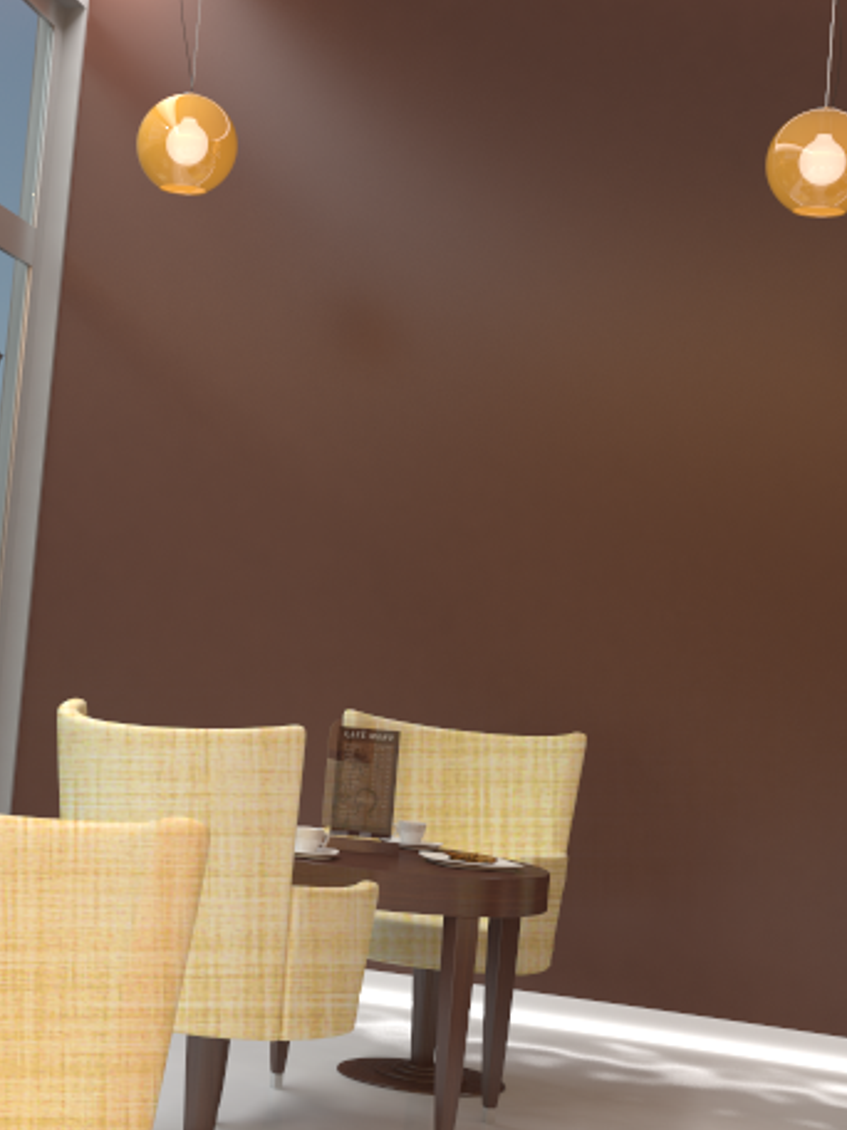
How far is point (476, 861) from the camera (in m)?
5.513
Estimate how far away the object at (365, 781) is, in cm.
563.4
